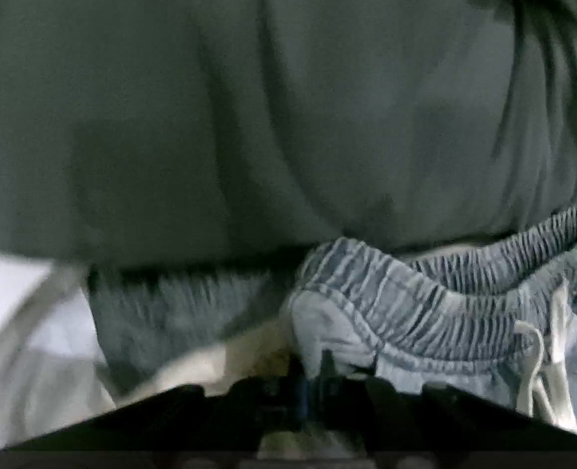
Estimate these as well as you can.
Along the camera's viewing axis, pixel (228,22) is 125 millimeters out.
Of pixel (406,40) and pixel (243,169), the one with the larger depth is pixel (243,169).
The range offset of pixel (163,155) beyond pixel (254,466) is 101 millimeters.
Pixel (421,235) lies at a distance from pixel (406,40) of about 131 millimeters.
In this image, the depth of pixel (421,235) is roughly 231 millimeters.
